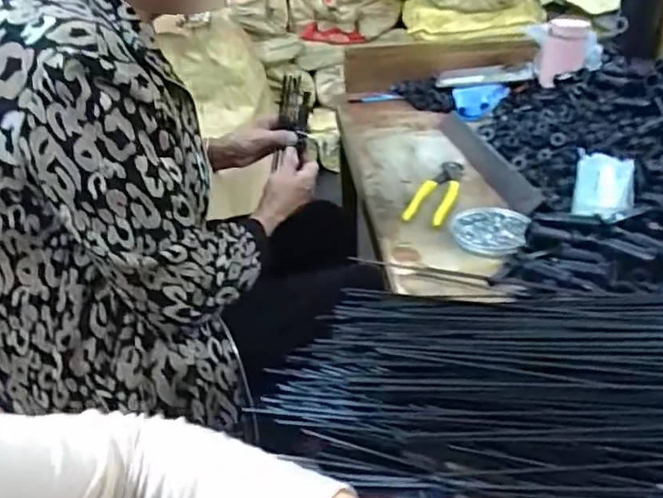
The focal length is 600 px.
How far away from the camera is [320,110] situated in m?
2.356

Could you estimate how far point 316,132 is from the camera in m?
2.387

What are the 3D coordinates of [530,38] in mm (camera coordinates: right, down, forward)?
(350, -371, 1067)

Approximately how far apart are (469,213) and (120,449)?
1.636 ft

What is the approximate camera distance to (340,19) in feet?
7.120

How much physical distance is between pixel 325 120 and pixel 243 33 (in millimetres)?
445

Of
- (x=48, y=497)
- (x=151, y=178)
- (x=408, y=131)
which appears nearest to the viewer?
(x=48, y=497)

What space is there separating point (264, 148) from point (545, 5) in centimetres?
141.1

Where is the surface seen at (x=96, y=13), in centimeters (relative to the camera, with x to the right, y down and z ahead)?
(-23.5, -23.5, 60.1)

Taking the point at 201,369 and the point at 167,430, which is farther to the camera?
the point at 201,369

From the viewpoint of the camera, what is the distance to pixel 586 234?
635 millimetres

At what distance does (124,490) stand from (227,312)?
43.2cm

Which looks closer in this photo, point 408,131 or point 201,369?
point 201,369

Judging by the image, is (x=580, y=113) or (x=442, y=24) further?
(x=442, y=24)

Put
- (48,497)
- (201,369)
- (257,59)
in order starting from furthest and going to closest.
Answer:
(257,59) → (201,369) → (48,497)

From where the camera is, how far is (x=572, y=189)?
730mm

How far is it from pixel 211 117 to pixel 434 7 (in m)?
0.849

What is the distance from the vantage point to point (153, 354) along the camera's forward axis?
702mm

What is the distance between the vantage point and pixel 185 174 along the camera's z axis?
0.680m

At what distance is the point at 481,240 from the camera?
2.246ft

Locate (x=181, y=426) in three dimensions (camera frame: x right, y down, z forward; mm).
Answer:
(-93, 110, 371)

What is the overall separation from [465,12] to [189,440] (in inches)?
77.15

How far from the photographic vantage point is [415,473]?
1.386ft
